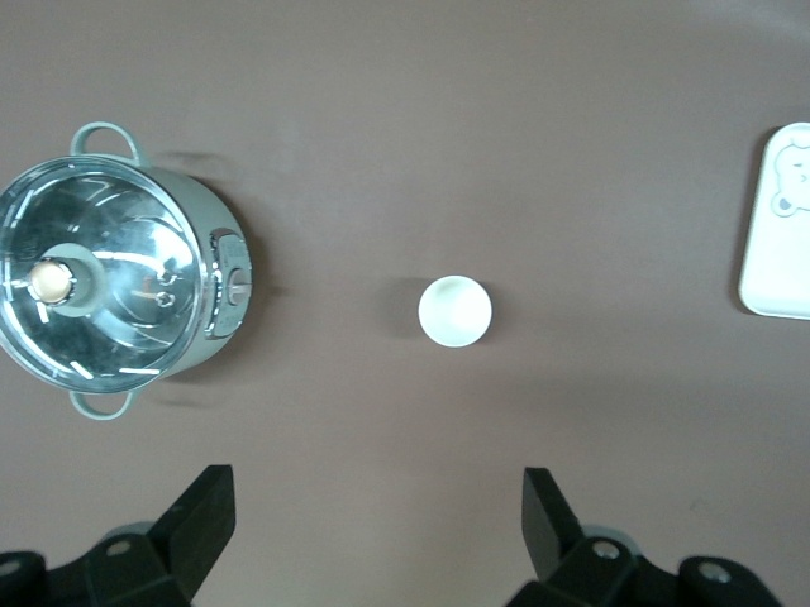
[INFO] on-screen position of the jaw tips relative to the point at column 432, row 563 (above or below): above
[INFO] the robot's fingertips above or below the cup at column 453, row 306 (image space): below
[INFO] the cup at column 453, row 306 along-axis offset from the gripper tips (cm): 38.3
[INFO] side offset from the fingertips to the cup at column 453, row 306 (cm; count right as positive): 5.9
